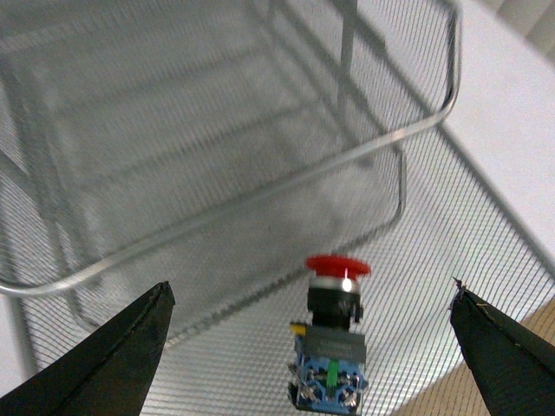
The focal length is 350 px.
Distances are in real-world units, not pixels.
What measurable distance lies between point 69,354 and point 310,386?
11.5 centimetres

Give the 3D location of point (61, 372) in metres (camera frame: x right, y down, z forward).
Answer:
(-0.042, 0.031, 0.067)

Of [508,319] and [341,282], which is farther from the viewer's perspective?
[341,282]

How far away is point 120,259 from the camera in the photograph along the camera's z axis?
16.6 cm

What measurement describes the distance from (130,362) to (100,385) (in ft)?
0.04

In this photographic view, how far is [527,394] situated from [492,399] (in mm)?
13

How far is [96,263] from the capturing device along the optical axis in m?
0.17

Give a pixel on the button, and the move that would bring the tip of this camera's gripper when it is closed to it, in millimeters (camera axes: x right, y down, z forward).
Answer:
[334, 347], offset (18, 42, 62)

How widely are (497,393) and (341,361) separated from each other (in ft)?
0.28

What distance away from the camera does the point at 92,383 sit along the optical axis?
6.7cm

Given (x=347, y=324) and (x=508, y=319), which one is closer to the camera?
(x=508, y=319)

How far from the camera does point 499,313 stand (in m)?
0.09

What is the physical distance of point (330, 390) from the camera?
0.16 metres

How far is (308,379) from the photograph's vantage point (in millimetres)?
159

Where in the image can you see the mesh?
(408,130)

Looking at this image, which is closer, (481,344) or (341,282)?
(481,344)

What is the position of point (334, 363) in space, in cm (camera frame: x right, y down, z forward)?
(2.6, 7.0, 16.0)

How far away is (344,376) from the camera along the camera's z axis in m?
0.16

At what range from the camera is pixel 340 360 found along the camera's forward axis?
0.16 meters
